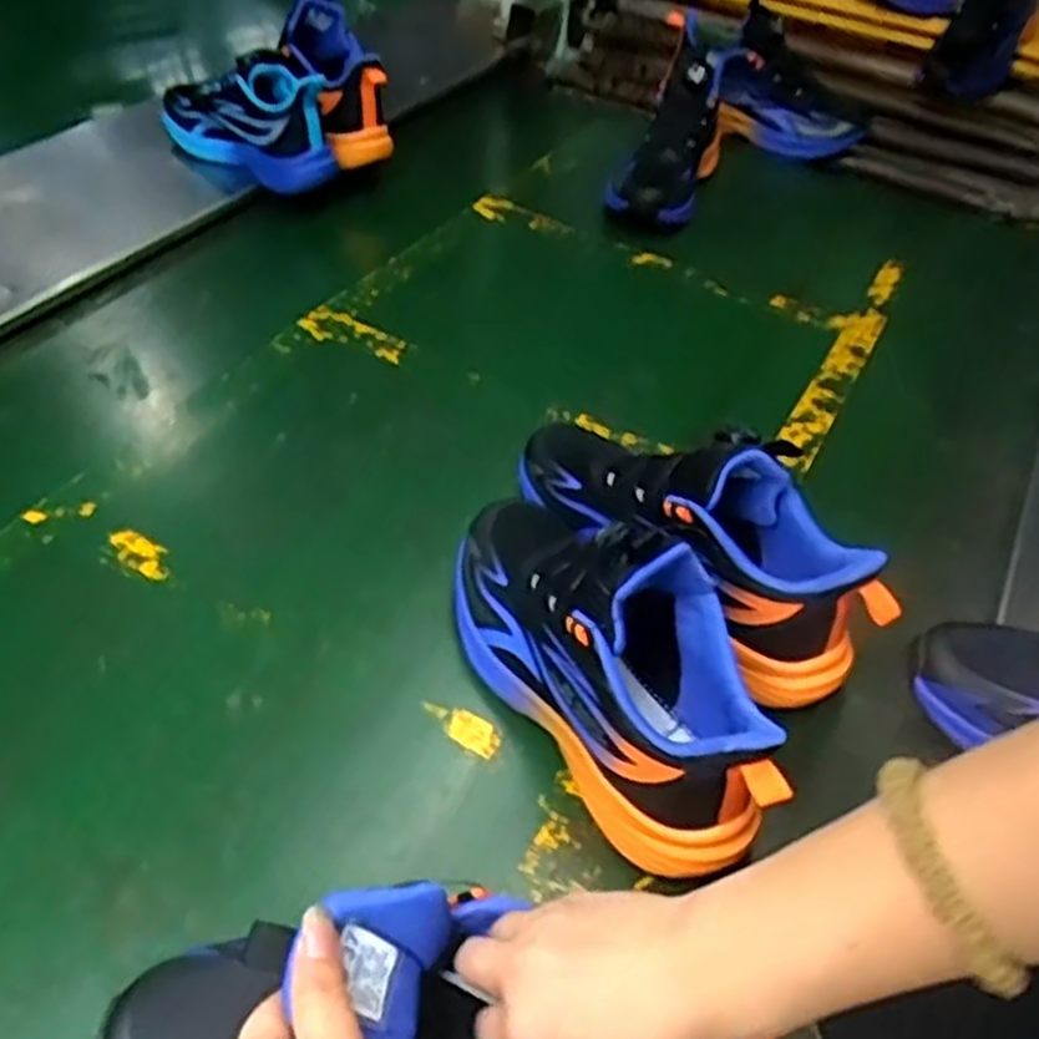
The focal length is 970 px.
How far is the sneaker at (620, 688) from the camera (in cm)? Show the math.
Edges: (486, 505), (753, 842)
Real span parallel to the image plane ~ 23.7 cm
Span in the image = sqrt((753 - 486)**2 + (842 - 505)**2) = 430 px
Depth = focal length * real span / span in the image = 970 * 23.7 / 430 = 53.5 cm
